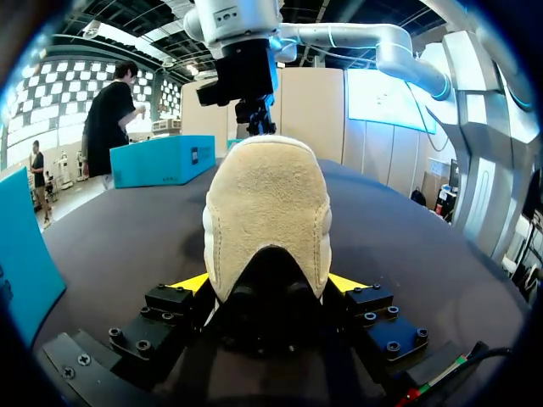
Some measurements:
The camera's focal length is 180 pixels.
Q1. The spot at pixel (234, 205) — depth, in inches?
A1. 3.1 in

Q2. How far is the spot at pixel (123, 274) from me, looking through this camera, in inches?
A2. 5.3 in

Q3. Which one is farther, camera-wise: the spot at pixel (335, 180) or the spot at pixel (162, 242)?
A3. the spot at pixel (335, 180)

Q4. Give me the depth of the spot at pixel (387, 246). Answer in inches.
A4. 7.9 in

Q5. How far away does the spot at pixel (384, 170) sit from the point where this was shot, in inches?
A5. 85.2 in

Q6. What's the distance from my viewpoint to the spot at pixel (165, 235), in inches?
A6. 8.6 in

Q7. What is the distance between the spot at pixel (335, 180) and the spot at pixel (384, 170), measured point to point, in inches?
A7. 87.1 in

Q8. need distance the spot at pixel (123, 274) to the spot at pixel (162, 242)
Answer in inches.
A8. 2.9 in

